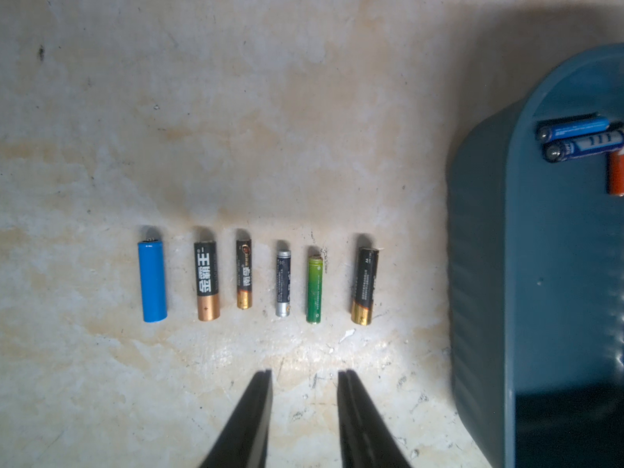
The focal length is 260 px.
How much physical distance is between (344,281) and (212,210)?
10.2 cm

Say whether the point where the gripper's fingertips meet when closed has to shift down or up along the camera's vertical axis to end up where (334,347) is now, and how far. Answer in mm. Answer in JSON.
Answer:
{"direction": "down", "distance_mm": 27}

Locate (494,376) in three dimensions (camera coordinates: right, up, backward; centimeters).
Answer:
(9.6, -7.0, -13.7)

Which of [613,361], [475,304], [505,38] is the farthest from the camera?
[613,361]

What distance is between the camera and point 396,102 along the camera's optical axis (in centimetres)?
17.5

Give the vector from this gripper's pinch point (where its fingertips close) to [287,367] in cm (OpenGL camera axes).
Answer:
(-1.8, -4.0, -9.4)

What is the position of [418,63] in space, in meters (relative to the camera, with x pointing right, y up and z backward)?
(0.071, 0.106, -0.174)

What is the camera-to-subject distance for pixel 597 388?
205 mm

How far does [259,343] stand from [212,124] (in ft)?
0.468

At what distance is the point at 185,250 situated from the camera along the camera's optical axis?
0.176m

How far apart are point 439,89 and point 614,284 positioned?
0.628ft

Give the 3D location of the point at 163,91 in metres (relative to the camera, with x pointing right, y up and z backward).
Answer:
(-0.094, 0.084, -0.165)

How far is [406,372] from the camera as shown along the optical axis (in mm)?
197

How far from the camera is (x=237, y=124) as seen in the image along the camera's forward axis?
170 millimetres

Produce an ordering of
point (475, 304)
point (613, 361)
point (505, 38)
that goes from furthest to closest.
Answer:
point (613, 361)
point (505, 38)
point (475, 304)

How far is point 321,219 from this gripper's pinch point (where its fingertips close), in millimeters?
104

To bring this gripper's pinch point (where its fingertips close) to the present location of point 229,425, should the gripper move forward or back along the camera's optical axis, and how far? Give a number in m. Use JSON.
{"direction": "back", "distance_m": 0.026}

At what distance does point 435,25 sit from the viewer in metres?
0.172

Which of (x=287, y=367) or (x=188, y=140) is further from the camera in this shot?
(x=287, y=367)

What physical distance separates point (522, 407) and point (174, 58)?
0.340 metres

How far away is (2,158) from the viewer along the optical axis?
16.3 cm

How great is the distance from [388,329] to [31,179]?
255 millimetres

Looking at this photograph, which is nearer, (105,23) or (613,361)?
(105,23)

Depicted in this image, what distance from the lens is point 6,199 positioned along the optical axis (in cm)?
16.6

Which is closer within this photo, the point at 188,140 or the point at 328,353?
the point at 188,140

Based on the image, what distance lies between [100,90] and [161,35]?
50 millimetres

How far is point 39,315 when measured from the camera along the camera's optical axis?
0.174 m
